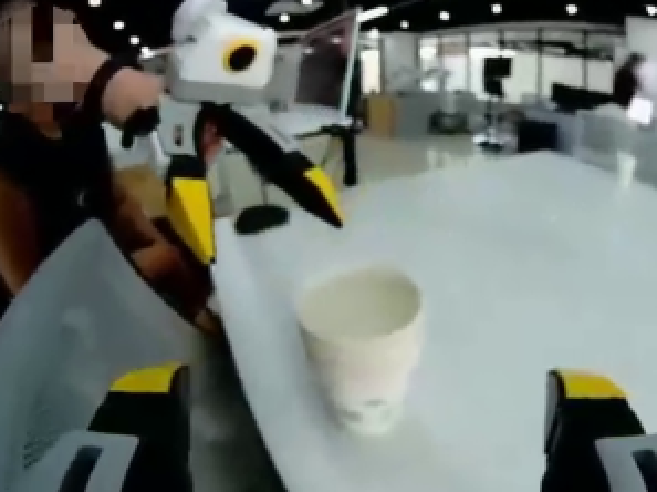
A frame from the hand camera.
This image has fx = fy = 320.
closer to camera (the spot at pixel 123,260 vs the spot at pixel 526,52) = spot at pixel 123,260
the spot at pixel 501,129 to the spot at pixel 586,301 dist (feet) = 17
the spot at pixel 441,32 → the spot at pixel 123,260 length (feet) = 20
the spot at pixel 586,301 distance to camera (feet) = 1
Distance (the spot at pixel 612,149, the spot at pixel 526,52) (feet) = 13
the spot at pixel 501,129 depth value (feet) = 15
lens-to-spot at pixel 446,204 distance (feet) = 2
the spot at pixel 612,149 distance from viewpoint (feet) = 5
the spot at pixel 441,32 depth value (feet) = 15
